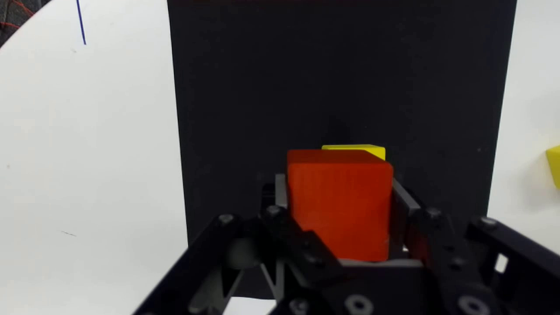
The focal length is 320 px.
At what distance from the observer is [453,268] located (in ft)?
0.29

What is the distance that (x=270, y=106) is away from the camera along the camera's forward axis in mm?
371

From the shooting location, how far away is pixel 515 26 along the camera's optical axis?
34.1cm

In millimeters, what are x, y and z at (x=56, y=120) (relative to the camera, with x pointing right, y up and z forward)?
(-273, 47, 390)

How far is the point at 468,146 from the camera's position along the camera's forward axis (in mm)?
367

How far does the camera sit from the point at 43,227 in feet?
1.39

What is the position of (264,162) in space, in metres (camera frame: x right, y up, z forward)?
(-0.020, -0.005, 0.385)

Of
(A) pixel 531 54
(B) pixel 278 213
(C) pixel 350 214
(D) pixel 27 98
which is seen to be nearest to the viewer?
(B) pixel 278 213

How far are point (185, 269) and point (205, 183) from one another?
1.002 ft

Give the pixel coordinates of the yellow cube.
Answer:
(378,151)

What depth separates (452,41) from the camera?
0.35 meters

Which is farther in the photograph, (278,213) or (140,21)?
(140,21)

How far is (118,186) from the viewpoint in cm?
40.3

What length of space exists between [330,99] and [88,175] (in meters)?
0.31

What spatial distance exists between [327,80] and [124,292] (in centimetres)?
38.5

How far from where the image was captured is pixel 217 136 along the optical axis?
1.252ft

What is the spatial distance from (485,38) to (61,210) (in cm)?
54.6

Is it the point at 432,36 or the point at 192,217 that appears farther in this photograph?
the point at 192,217
